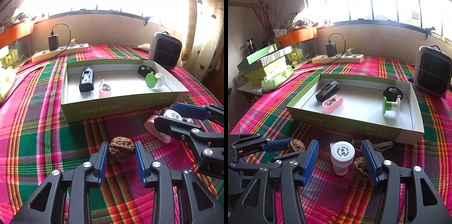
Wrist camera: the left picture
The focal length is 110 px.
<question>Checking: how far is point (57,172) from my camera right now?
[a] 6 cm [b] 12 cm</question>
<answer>a</answer>
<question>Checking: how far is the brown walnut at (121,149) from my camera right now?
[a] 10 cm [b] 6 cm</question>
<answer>a</answer>
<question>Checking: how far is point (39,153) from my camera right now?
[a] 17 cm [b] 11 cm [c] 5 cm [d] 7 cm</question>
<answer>b</answer>
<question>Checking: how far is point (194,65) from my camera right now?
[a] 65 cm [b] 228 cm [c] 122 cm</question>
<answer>a</answer>
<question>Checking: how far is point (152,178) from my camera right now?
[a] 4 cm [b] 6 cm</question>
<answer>b</answer>
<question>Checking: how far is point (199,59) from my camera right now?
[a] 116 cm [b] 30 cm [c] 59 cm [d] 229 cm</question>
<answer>c</answer>
